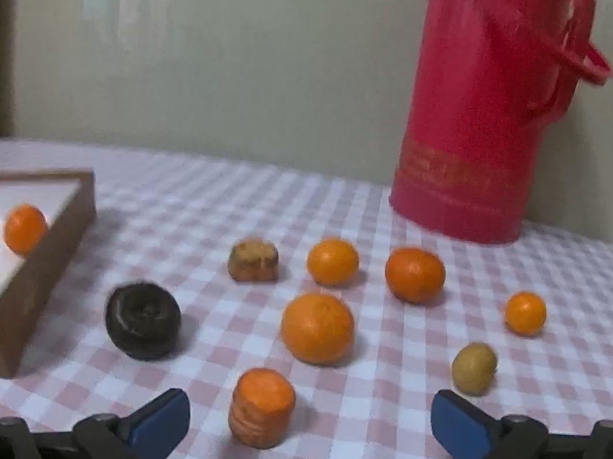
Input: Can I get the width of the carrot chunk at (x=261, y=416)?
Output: 27 millimetres
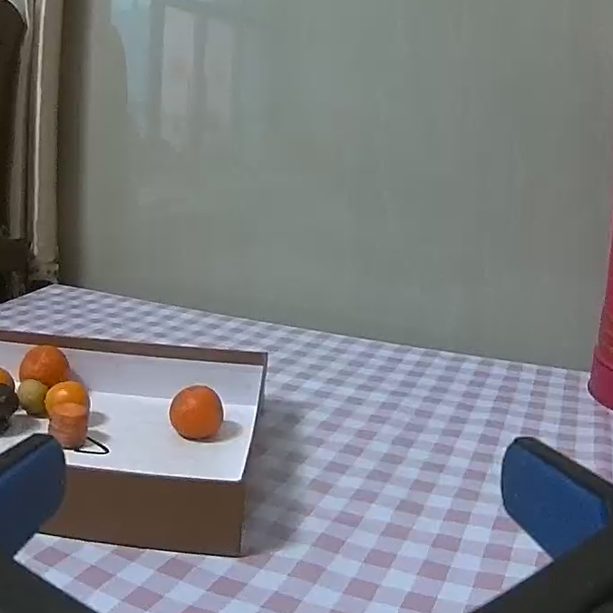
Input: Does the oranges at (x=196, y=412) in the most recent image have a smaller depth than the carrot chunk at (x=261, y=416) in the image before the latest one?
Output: No
